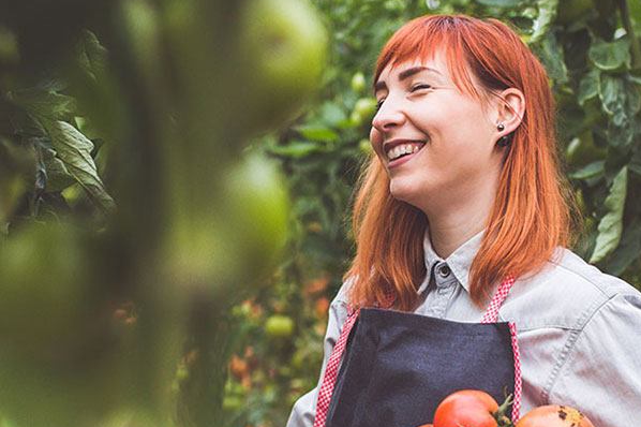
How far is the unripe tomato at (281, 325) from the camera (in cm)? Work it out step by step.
Edge pixels: (264, 327), (294, 326)
Real size ≈ 7.7 cm
Size in pixels = √((294 − 264)² + (327 − 326)²) = 30 px
Focal length ≈ 1090 px
Distance = focal length × real size / size in pixels = 1090 × 7.7 / 30 = 279.8 cm
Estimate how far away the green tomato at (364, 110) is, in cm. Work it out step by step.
Edge pixels: (362, 98), (362, 125)
Real size ≈ 5.9 cm
Size in pixels = 125 − 98 = 27 px
Distance = focal length × real size / size in pixels = 1090 × 5.9 / 27 = 238.2 cm
